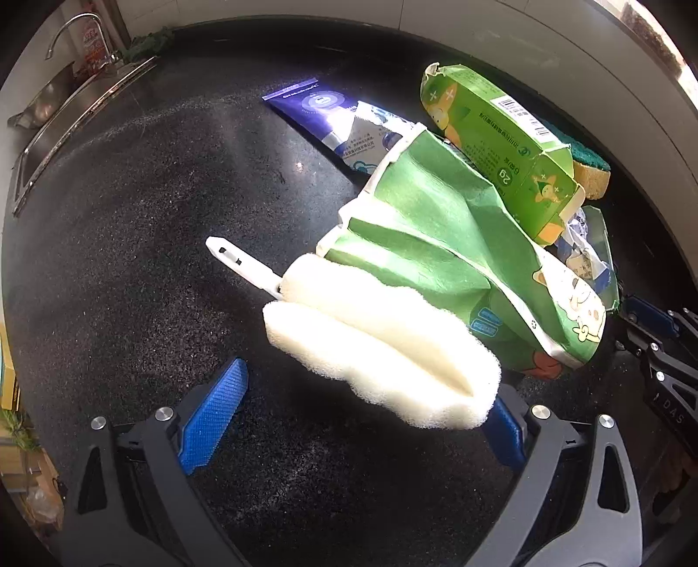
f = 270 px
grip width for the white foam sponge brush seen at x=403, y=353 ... 0.034 meters
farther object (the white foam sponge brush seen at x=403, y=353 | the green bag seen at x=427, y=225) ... the green bag
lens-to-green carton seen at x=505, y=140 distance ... 0.103 meters
